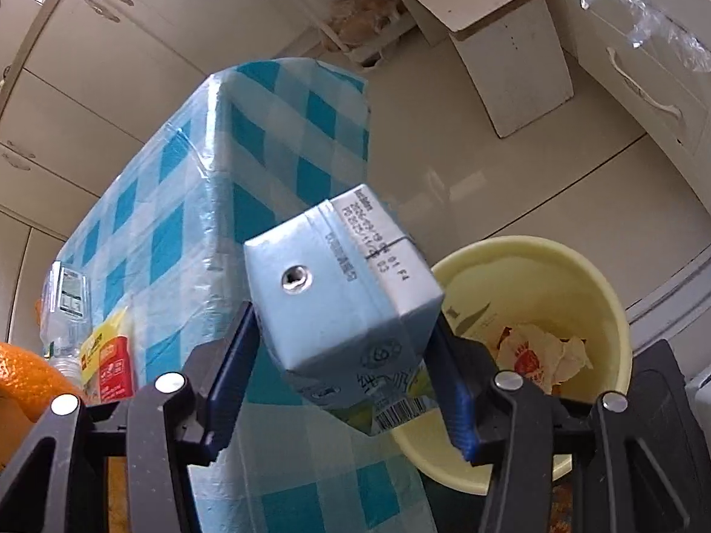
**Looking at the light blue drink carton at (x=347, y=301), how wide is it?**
~4.3 centimetres

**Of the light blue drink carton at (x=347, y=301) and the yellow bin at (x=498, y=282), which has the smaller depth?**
the light blue drink carton

